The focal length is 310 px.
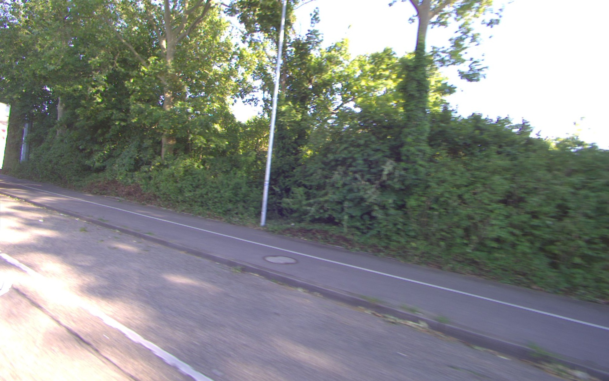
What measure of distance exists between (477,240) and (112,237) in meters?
8.80

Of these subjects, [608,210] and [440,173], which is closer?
[608,210]

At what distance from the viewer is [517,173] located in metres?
8.26

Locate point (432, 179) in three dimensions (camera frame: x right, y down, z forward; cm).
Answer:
(337, -49, 831)

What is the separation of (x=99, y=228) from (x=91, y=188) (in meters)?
10.1

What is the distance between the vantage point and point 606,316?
5.32 m

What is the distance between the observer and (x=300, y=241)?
30.6 ft

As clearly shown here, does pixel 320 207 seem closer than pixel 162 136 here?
Yes

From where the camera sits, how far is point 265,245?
8190 mm

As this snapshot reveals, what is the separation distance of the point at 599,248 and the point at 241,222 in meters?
9.53

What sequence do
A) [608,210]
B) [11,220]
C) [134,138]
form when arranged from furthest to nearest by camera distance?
[134,138]
[11,220]
[608,210]

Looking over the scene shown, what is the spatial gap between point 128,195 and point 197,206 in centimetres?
494

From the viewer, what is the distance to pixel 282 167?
13.1 m

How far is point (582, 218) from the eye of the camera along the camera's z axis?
632 cm

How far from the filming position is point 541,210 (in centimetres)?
667

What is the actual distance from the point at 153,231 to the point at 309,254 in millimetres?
4199

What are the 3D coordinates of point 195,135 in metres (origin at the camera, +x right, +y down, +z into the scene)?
(-4.67, -2.56, 13.21)

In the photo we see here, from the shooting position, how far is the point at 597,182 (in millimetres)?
6645

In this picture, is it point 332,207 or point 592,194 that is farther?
point 332,207

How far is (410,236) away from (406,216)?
61 cm

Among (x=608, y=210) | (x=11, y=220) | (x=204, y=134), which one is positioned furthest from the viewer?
(x=204, y=134)

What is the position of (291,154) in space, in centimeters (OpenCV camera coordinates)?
(-61, -188, 1364)

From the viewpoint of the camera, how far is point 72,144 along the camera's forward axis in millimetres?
19236
